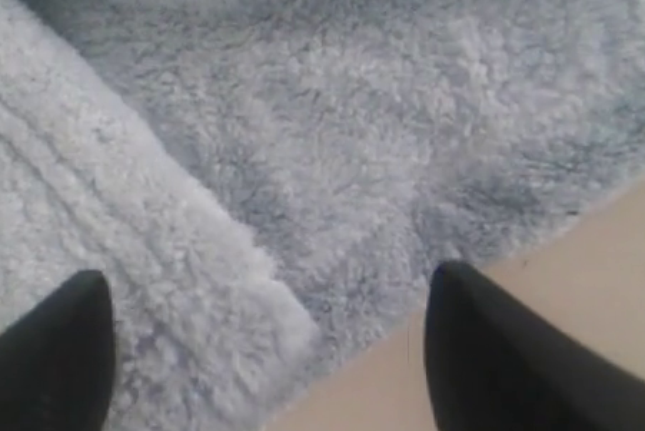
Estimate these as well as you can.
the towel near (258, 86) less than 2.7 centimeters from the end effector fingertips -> no
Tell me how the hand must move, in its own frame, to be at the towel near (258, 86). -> left: 0.4 centimeters, up: 3.5 centimeters, forward: 4.3 centimeters
